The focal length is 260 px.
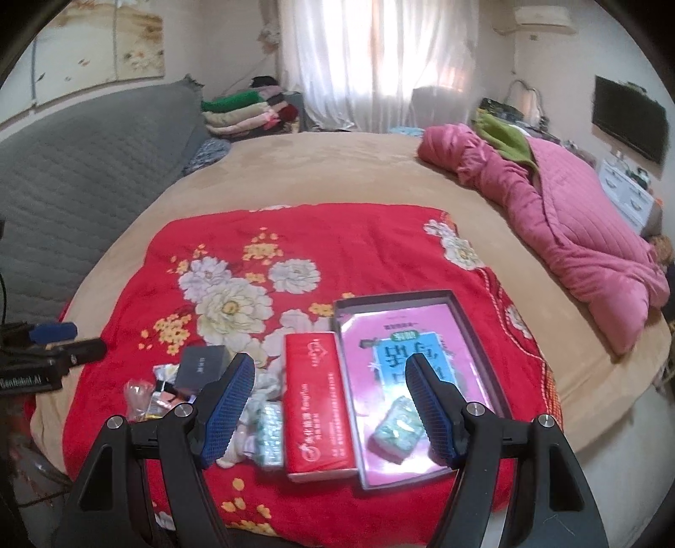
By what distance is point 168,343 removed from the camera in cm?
40.7

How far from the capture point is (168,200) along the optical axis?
890mm

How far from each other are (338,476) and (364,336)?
9.12 inches

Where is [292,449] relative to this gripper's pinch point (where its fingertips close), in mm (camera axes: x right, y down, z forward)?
(-41, 125, 93)

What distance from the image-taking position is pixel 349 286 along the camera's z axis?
511 mm

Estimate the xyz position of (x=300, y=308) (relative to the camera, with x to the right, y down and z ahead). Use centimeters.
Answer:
(-5.9, 3.7, 47.1)

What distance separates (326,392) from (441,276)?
14.20 inches

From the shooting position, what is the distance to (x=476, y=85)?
200.2 centimetres

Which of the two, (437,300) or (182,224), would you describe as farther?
(182,224)

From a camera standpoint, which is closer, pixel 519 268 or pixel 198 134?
pixel 519 268

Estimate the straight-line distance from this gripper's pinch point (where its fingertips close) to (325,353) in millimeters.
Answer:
185

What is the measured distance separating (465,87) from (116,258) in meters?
3.45

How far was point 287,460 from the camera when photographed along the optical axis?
21.7cm

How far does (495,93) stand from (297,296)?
350.6 centimetres

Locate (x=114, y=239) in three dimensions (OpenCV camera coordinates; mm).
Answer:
(-794, -177, 690)

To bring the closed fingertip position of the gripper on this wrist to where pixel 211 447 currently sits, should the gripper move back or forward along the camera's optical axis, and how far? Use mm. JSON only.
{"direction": "back", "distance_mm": 63}

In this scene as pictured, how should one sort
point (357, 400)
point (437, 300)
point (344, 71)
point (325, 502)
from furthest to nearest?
point (344, 71) > point (437, 300) > point (357, 400) > point (325, 502)

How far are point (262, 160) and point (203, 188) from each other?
0.36 m

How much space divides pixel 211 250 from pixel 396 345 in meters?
0.49

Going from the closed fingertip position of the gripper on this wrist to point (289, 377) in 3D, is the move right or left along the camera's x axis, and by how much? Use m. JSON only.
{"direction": "left", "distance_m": 0.050}

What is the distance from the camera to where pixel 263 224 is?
0.66 m

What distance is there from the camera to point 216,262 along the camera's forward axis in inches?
22.68

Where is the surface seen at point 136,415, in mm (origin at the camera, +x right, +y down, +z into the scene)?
(-311, 203, 288)

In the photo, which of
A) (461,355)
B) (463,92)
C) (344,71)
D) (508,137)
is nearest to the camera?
(461,355)

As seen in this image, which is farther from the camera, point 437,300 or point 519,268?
point 519,268

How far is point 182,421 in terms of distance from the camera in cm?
6.7

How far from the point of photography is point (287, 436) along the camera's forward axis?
235mm
